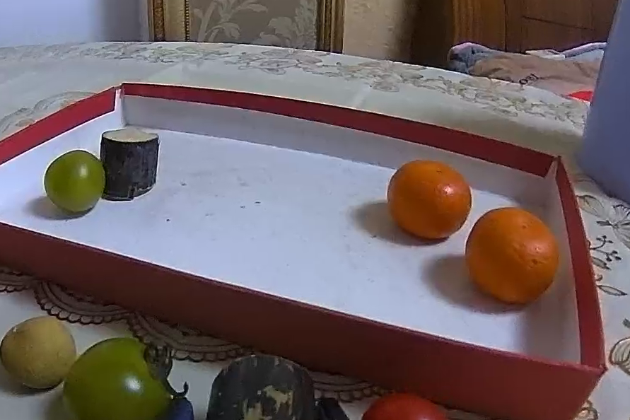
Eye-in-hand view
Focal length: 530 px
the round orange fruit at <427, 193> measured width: 0.043 m
